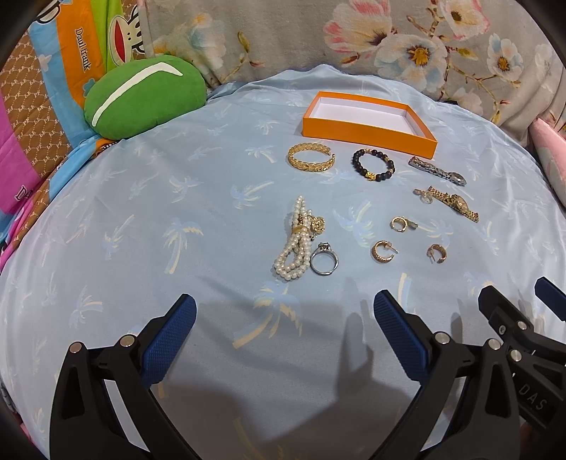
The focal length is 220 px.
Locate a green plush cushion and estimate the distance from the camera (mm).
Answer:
(145, 94), 380 mm

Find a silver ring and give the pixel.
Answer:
[324, 262]

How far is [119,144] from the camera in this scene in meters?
0.361

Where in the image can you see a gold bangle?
(311, 159)

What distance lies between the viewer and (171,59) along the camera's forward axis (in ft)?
1.413

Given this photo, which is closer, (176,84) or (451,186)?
(451,186)

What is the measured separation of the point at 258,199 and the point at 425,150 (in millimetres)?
254

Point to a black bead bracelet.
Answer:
(373, 165)

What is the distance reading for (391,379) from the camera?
0.092 m

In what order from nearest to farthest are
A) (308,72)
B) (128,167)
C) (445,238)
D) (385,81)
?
(445,238), (128,167), (385,81), (308,72)

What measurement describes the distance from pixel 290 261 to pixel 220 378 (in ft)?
0.305

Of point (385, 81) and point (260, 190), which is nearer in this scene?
point (260, 190)

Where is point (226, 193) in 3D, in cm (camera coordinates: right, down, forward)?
(-5.7, -3.7, 21.4)

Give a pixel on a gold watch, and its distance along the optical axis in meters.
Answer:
(449, 203), 0.191 meters

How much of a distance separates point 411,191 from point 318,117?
0.802 ft

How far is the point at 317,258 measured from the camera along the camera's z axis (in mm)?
155

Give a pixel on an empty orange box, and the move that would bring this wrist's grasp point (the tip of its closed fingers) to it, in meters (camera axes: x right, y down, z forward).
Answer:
[368, 132], offset (0.120, -0.172, 0.139)

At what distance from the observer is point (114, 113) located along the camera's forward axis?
34.8cm

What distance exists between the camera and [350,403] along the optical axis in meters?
0.086

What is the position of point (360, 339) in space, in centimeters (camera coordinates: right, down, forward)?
(4.6, 6.6, 11.3)

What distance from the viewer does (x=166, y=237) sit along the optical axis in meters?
0.176

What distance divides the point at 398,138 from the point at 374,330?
0.865 feet

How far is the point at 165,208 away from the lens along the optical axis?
0.665 feet
